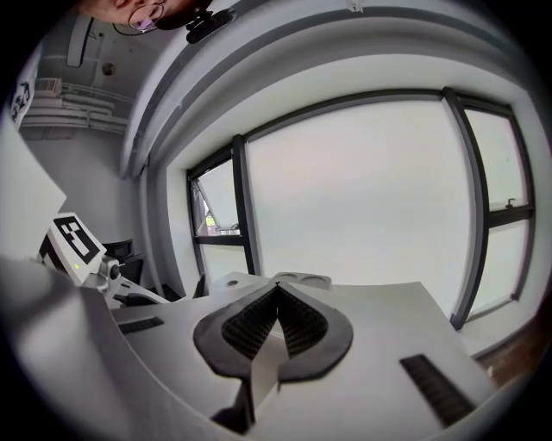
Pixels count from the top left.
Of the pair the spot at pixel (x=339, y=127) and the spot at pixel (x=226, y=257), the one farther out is the spot at pixel (x=226, y=257).
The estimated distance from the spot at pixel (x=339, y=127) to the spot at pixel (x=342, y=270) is 36 inches.
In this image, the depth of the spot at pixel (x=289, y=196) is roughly 35 inches.
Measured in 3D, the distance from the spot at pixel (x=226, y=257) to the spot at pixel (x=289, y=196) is 35 inches.
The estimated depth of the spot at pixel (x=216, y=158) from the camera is 45 inches.
